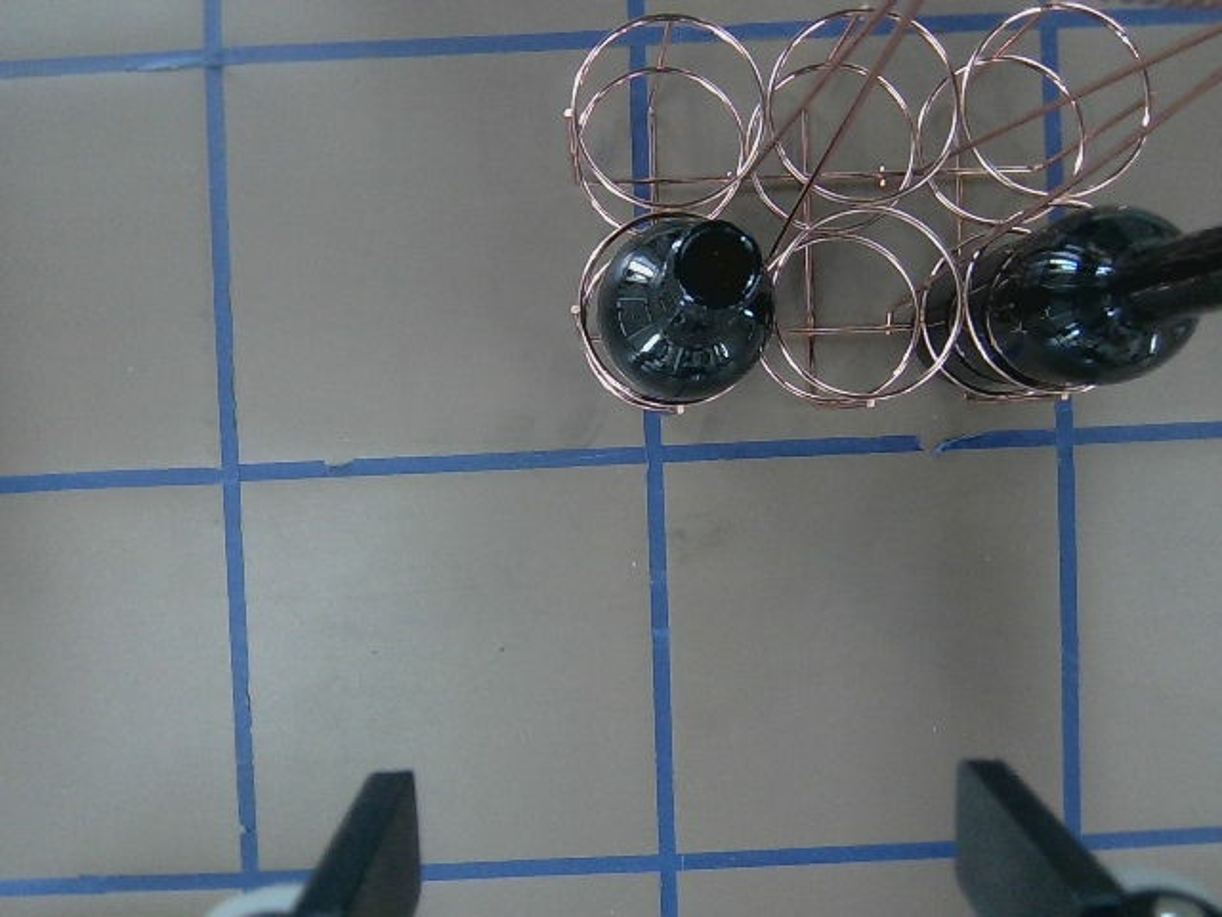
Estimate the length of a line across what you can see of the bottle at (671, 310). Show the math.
Physical size ≈ 6.8 cm
Edges: (598, 310), (772, 310)
Apparent size = 772 - 598 = 174 px
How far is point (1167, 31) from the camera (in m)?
0.506
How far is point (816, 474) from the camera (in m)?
0.512
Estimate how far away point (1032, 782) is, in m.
0.518
